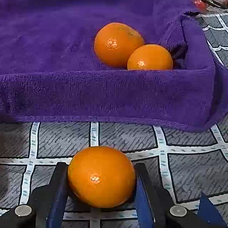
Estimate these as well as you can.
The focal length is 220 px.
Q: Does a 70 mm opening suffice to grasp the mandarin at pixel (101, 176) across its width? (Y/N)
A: Y
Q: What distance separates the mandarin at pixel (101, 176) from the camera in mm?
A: 99 mm.
